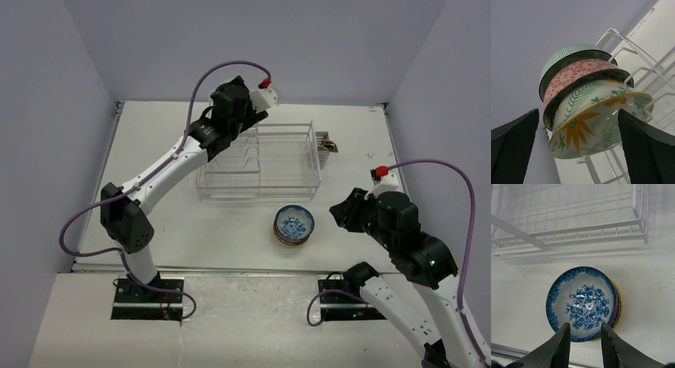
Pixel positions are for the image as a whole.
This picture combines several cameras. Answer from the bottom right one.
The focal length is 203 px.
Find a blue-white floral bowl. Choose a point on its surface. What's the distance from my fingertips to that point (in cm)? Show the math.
Where the fingertips would meet: pixel (586, 321), depth ≈ 14.9 cm
Blue-white floral bowl: pixel (583, 303), depth ≈ 35.2 cm
Forward = object depth − fingertip depth = 35.2 − 14.9 = 20.3 cm
Right of the fingertips ≈ -0.7 cm
Down from the fingertips ≈ -0.7 cm
Straight-line distance = √(forward² + right² + down²) = √(20.3² + (-0.7)² + (-0.7)²) = 20.3 cm
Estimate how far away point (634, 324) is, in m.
0.374
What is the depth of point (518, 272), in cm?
50.2
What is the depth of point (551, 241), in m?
0.471
